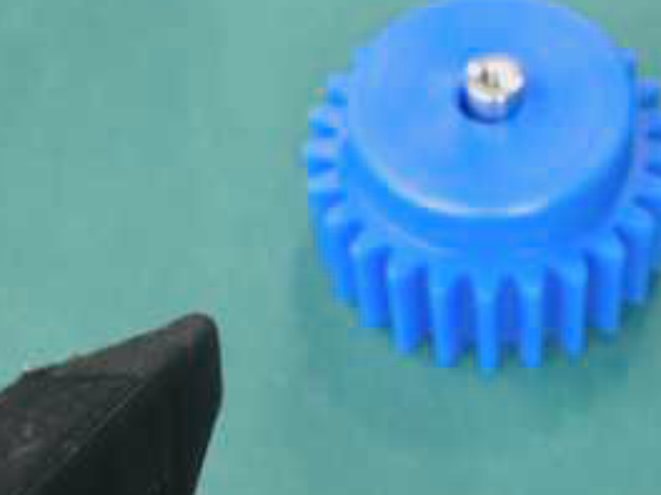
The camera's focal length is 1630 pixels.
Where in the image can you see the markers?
No markers in view, so I can't say.

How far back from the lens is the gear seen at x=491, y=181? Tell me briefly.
From the lens, the gear seen at x=491, y=181 is about 31.8 cm away.

